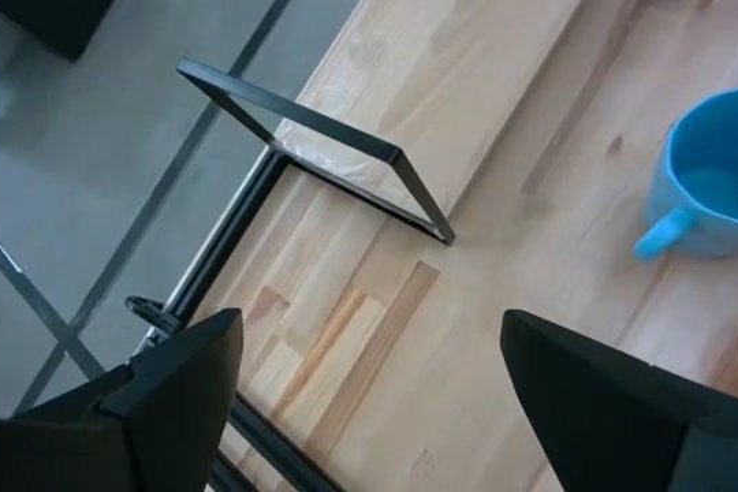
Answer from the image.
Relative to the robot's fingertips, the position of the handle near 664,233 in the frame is higher.
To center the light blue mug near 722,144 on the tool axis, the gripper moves 252 mm right and 22 mm up.
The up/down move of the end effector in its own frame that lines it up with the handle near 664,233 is 24 mm down.
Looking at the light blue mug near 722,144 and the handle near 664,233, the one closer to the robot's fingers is the handle.
